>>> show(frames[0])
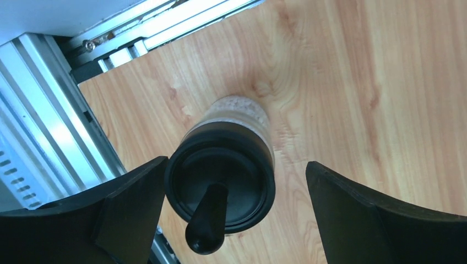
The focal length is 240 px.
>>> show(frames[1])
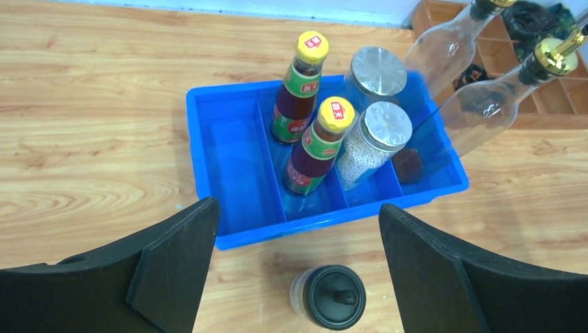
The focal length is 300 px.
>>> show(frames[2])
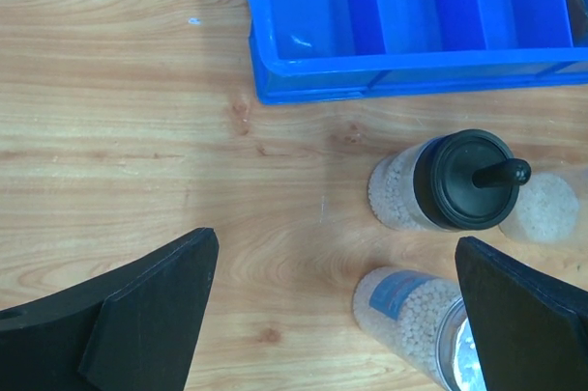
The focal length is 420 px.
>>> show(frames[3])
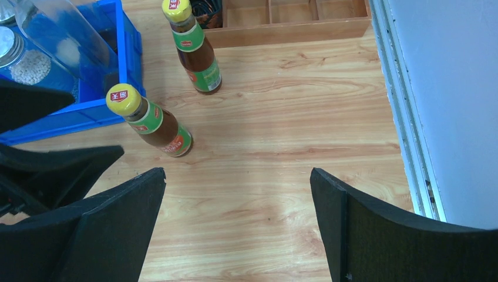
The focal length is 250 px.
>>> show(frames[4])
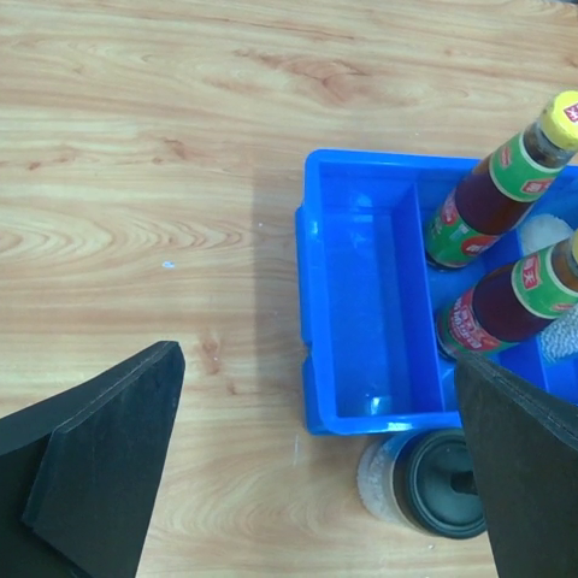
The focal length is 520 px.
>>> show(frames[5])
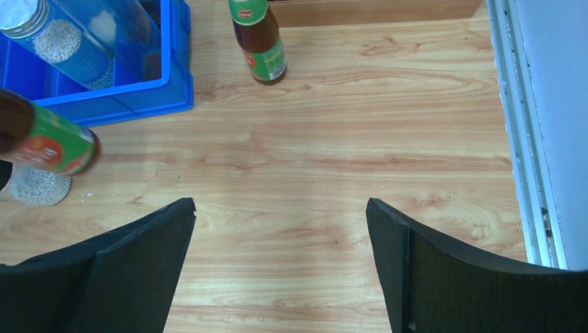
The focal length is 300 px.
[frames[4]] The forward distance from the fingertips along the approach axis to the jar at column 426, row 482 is one inch.
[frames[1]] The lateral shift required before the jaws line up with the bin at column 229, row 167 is four inches left.
